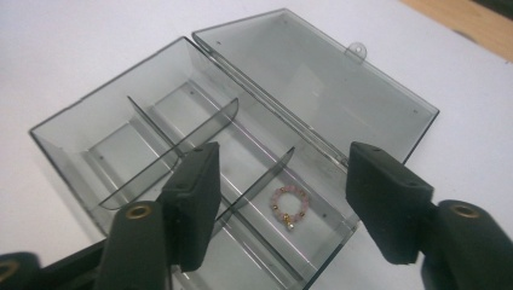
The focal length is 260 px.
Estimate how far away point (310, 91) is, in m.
0.236
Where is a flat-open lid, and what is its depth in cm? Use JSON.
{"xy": [344, 105], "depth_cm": 23.0}
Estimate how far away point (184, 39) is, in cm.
20.1
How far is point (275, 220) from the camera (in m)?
0.184
